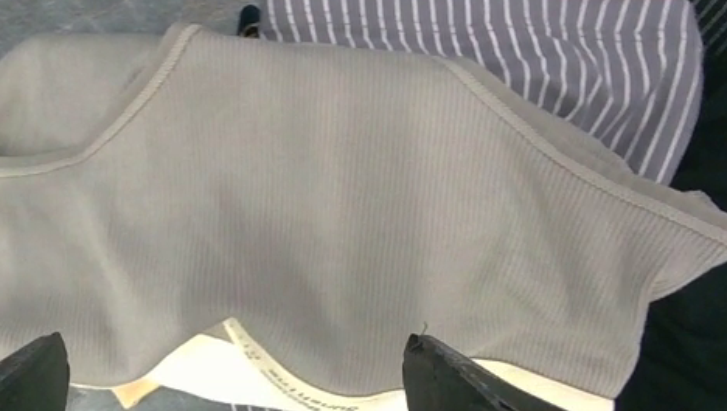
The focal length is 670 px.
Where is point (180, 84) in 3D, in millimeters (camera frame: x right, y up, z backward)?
(-58, 39, -212)

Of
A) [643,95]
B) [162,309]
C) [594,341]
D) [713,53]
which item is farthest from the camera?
[713,53]

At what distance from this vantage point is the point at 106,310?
211 mm

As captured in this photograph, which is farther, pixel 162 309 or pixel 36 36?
pixel 36 36

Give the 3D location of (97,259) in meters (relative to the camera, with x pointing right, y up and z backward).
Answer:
(-0.090, -0.018, -0.215)

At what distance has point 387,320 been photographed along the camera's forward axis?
214 millimetres

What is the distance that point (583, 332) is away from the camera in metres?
0.220

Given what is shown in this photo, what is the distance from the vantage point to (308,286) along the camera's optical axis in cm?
21.2

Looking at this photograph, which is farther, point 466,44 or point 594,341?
point 466,44

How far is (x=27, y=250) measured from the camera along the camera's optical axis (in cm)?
22.1

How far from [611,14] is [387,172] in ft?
0.383

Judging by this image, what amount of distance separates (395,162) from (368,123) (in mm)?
14

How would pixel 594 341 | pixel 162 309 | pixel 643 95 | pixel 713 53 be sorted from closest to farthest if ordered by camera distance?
1. pixel 162 309
2. pixel 594 341
3. pixel 643 95
4. pixel 713 53

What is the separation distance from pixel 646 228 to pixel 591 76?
0.229 ft

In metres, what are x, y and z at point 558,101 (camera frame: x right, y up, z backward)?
(0.065, 0.035, -0.249)

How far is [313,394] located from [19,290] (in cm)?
10.8

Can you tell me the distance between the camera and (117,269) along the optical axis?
0.210 metres

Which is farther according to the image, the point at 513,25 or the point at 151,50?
the point at 513,25

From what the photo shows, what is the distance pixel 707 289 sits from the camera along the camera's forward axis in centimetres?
27.9

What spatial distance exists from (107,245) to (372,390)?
99mm

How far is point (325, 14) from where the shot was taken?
0.845 ft

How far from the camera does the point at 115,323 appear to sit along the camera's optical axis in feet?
0.687

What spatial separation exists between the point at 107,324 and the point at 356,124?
0.103 m
